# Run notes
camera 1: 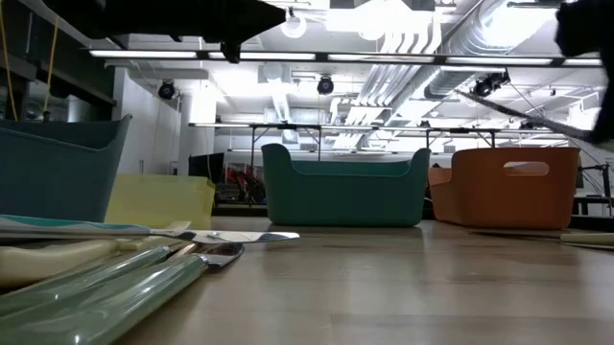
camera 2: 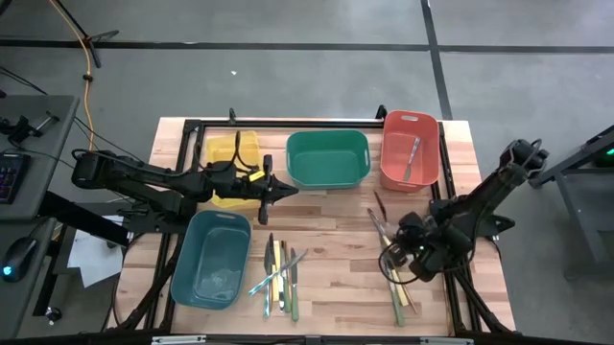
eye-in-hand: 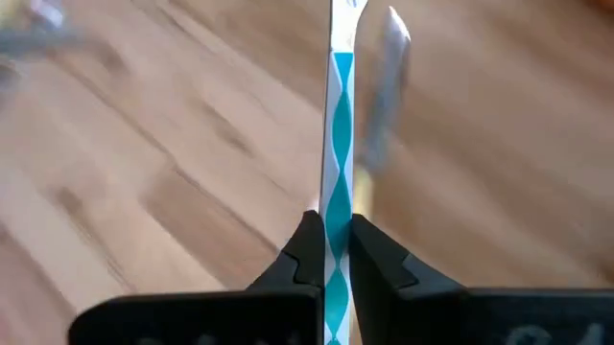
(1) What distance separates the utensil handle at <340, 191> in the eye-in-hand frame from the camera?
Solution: About 98 mm
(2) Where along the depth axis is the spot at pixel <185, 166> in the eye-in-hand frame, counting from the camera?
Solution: About 225 mm
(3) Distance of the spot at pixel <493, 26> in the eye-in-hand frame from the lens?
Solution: About 195 mm
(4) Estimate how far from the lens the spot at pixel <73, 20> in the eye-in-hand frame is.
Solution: About 272 mm
